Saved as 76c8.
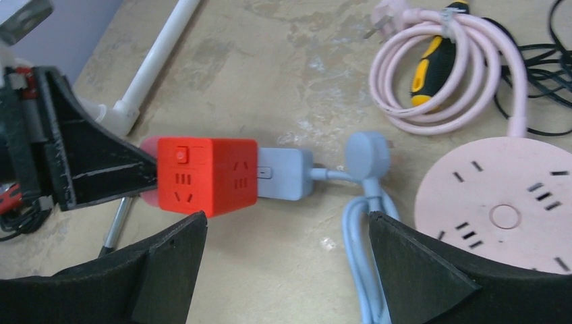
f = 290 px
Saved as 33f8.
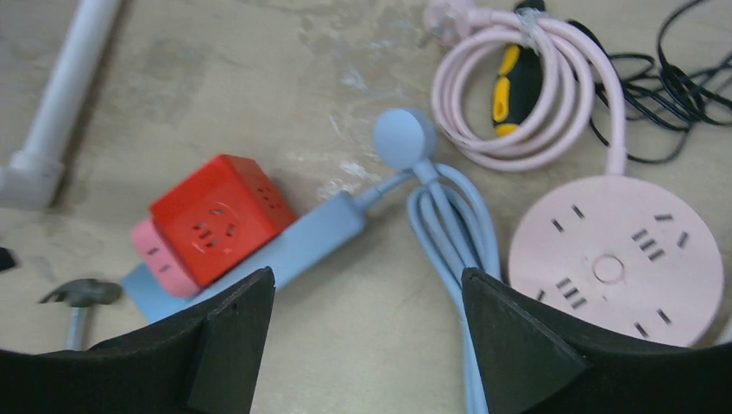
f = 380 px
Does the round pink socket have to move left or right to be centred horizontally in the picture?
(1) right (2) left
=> (2)
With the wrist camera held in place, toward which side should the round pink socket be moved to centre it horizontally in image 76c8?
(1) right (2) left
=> (1)
